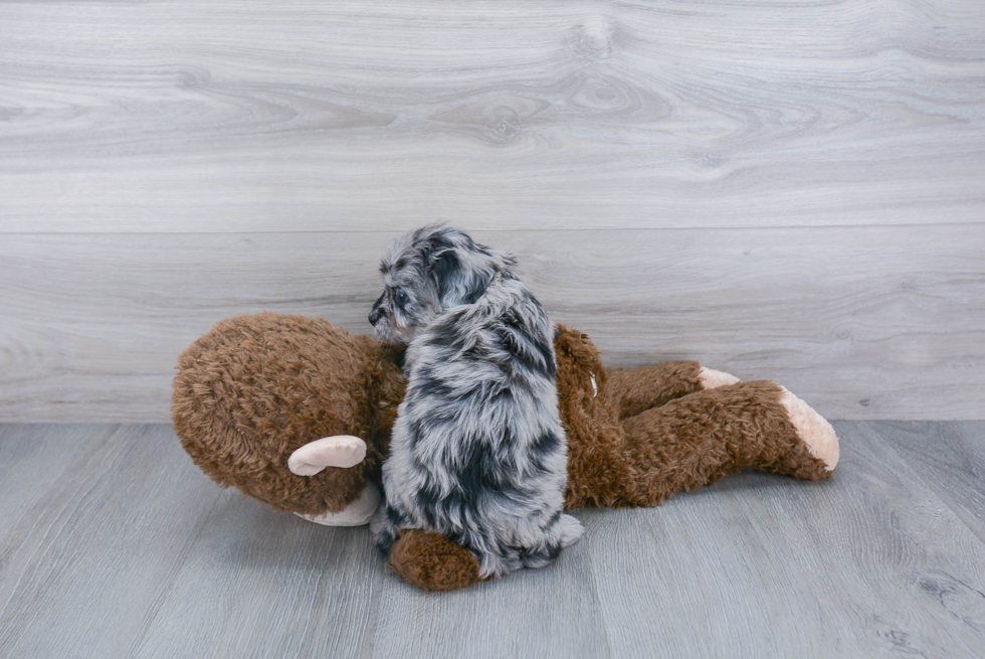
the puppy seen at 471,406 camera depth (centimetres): 69
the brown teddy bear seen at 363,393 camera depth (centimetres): 76
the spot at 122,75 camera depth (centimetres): 86
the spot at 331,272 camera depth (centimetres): 90
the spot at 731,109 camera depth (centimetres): 86
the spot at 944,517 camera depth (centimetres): 81
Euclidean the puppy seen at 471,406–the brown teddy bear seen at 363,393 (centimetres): 11
